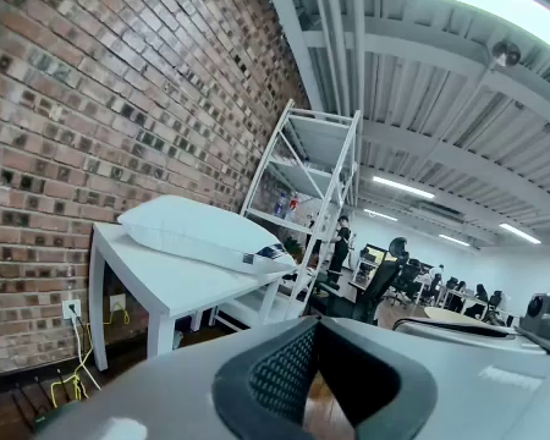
Checking: how far is the cushion at 188,231 from my camera right now?
[A] 2.1 feet [B] 1.3 feet
Answer: [A] 2.1 feet
In this picture, how far from the camera is the spot at 282,84?
[A] 4.5 feet [B] 7.6 feet
Answer: [A] 4.5 feet
Order the spot at 396,291 and the spot at 331,105 by distance to the camera: which is closest?
[A] the spot at 331,105 [B] the spot at 396,291
Answer: [A] the spot at 331,105
Distance from camera: which is greater, the spot at 171,180 or the spot at 451,306?
[A] the spot at 451,306 [B] the spot at 171,180
Answer: [A] the spot at 451,306
What's the distance from my viewpoint to the spot at 427,278?
[A] 12.0 feet [B] 26.2 feet
Answer: [A] 12.0 feet
how far away is the spot at 331,105 from the spot at 282,84
[A] 10.1 feet [B] 3.5 feet [C] 5.0 feet [D] 7.1 feet
Answer: [B] 3.5 feet
Estimate how far the cushion at 188,231 lies from the spot at 171,180 in the physical scene.
[A] 2.4 feet [B] 4.1 feet [C] 1.4 feet [D] 7.0 feet
Answer: [C] 1.4 feet
What's the camera depth reading for the spot at 249,104?
[A] 3.8 feet [B] 2.4 feet
Answer: [A] 3.8 feet
